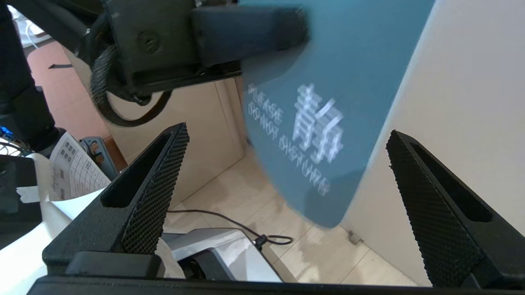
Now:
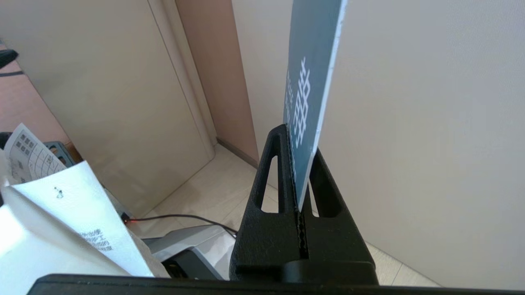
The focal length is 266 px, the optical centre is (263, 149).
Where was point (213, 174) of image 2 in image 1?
[240, 174]
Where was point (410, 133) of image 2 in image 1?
[449, 164]
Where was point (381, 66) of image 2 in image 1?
[424, 92]
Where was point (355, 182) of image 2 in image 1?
[384, 203]
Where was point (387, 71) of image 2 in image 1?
[430, 97]
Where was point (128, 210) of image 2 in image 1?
hidden
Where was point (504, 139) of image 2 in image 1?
out of view
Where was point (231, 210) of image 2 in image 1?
[254, 213]
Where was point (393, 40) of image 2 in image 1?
[440, 66]
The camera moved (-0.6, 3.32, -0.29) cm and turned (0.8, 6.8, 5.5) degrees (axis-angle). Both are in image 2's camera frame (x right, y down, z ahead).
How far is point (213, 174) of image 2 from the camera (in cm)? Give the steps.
Match in image 1: (240, 174)
Lens distortion: small
Without the rotation = (240, 174) rotated by (-0.8, -6.8, -5.5) degrees = (210, 182)
Parallax in y = 182 - 174 = 8 px, too small to triangulate
Estimated depth ≈ 112.7 cm
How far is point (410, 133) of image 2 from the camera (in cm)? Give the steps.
Match in image 1: (449, 164)
Lens distortion: small
Without the rotation = (449, 164) rotated by (-0.8, -6.8, -5.5) degrees = (406, 151)
Parallax in y = 151 - 133 = 18 px
Pixels from centre = 151 - 149 = 2 px
Depth = (focal length · move down - pixels from centre · move ahead) / parallax = (266 · 3.32 - 2 · (-0.29)) / 18 = (883.12 - (-0.58)) / 18 = 883.7 / 18 = 49.1 cm
